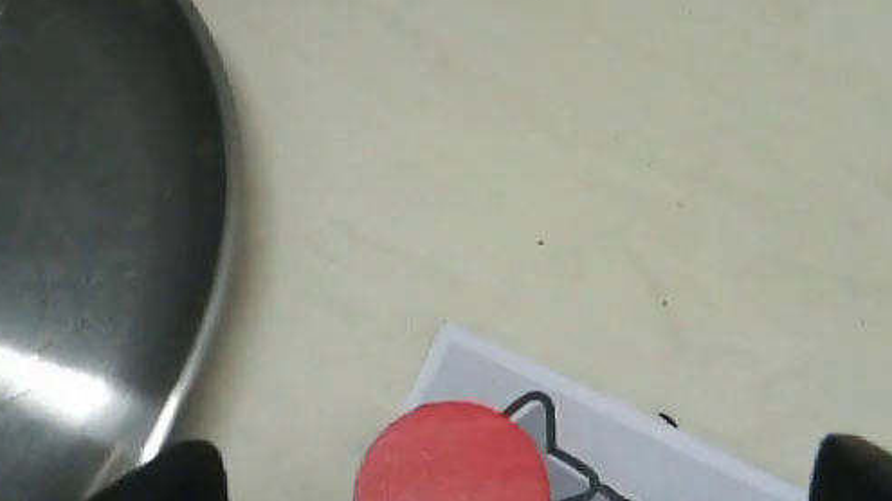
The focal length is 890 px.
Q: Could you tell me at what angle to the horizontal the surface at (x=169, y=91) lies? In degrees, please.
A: 23 deg
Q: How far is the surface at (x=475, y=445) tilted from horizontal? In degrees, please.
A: 2 deg
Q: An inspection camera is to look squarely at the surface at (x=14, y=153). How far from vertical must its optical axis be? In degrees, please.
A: 2 deg
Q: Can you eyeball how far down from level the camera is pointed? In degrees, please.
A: 64 deg
